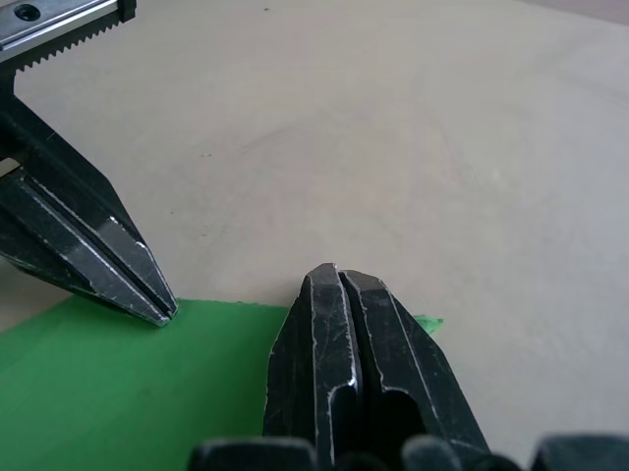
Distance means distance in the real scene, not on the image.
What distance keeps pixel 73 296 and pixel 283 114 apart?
4.28 inches

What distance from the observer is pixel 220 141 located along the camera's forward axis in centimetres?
16.0

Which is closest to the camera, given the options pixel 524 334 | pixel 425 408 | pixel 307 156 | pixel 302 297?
pixel 425 408

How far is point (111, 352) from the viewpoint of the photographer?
3.99 inches

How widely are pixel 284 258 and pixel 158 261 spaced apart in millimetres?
40

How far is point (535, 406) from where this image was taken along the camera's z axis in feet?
0.286

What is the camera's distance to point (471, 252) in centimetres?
11.8

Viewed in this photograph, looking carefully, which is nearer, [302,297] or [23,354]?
[302,297]

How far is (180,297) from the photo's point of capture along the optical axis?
11.0cm

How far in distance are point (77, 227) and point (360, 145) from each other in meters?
0.102

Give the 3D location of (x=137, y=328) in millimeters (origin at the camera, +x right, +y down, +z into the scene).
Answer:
(-49, 26, 105)

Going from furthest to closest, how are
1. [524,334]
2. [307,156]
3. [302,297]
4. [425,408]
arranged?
[307,156]
[524,334]
[302,297]
[425,408]

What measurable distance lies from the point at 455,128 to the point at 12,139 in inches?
5.96

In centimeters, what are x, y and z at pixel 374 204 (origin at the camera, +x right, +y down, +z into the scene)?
(2.1, -0.9, 13.3)

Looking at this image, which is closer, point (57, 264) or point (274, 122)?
point (57, 264)

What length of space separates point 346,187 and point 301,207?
0.061 ft

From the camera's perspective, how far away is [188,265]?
11.8cm

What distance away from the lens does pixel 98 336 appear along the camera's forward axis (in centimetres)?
10.4

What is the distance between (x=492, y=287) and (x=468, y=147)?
64mm

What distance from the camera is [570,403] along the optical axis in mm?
87

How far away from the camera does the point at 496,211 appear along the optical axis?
0.128m

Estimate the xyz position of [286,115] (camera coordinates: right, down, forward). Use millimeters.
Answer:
(-12, -52, 170)

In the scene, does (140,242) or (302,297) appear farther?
(140,242)
